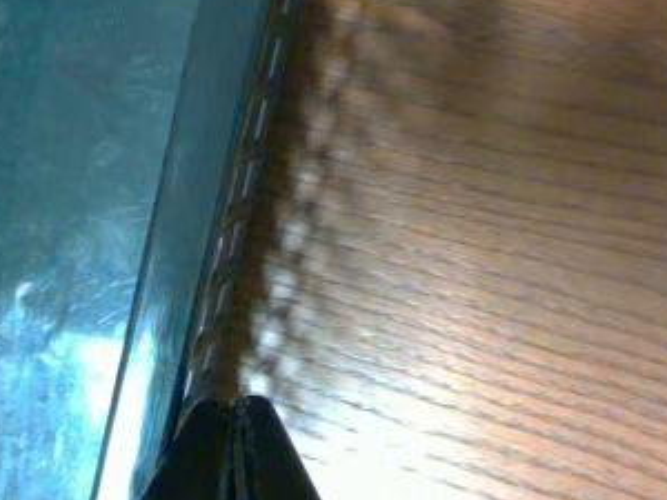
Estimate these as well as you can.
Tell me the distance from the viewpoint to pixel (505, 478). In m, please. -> 0.167 m
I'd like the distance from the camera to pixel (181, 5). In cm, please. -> 16.0 cm
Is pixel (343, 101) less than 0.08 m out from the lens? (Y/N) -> N
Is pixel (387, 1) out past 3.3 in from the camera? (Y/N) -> Y
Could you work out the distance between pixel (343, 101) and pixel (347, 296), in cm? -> 4.4 cm
